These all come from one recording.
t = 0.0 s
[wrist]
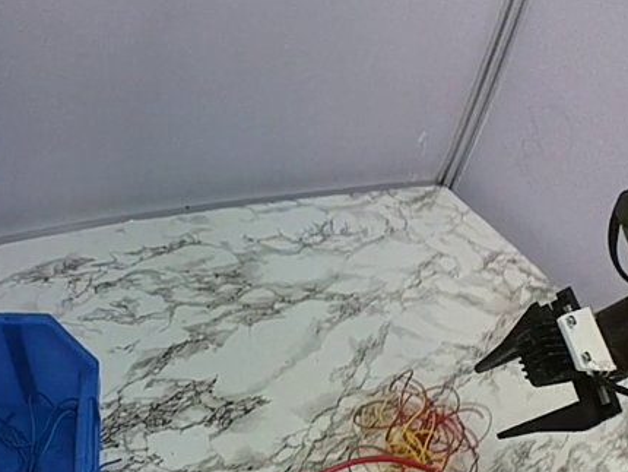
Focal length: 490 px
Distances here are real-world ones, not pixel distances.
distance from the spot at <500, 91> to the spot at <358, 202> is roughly 365 mm
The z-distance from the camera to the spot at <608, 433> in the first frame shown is 519 mm.
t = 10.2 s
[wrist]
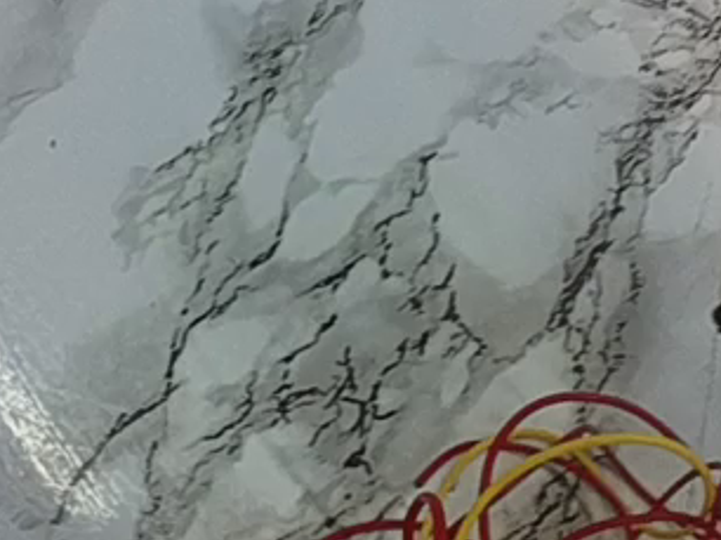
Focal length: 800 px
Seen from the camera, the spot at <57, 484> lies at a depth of 142 mm.
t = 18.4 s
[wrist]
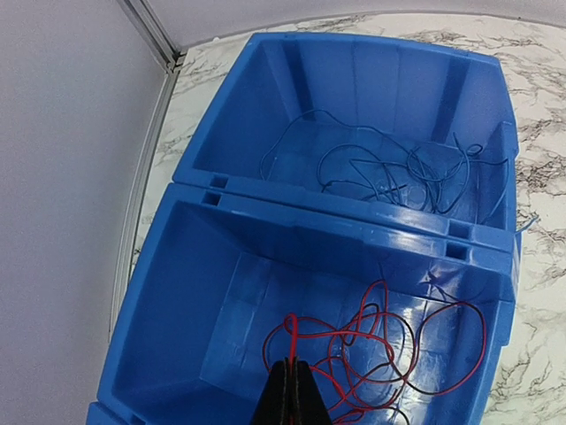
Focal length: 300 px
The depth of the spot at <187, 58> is 422 mm.
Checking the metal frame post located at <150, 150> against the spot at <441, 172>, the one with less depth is the spot at <441, 172>.
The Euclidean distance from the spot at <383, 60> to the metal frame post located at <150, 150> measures 325 mm.
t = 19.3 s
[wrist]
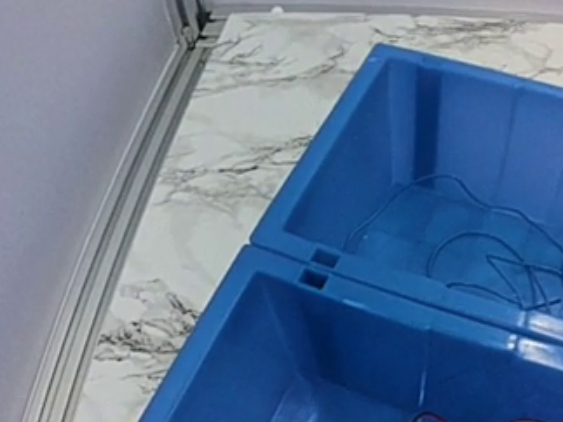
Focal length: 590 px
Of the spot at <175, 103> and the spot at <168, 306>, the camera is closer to the spot at <168, 306>.
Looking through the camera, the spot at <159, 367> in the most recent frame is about 356 mm away.
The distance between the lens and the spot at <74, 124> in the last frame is 454 mm.
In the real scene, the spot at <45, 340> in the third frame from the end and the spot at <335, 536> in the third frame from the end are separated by 70 mm, point to point.
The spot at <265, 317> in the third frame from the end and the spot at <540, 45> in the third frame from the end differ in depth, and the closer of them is the spot at <265, 317> in the third frame from the end.
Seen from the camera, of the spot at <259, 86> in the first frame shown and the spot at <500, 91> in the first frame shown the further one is the spot at <500, 91> in the first frame shown.
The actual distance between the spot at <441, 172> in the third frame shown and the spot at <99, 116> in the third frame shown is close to 420 mm.
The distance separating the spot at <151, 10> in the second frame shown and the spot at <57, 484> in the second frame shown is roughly 113 mm.
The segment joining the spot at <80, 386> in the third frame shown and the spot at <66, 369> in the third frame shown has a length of 31 mm.
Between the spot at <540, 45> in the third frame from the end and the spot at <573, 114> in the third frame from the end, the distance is 24 mm.
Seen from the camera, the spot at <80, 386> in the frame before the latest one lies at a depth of 258 mm.
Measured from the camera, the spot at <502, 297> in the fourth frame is 332 mm away.
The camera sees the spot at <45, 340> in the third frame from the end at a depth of 151 mm.
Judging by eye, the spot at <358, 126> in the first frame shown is 792 mm from the camera.
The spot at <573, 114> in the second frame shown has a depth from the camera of 217 mm.
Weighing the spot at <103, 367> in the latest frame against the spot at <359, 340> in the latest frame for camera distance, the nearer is the spot at <359, 340> in the latest frame.
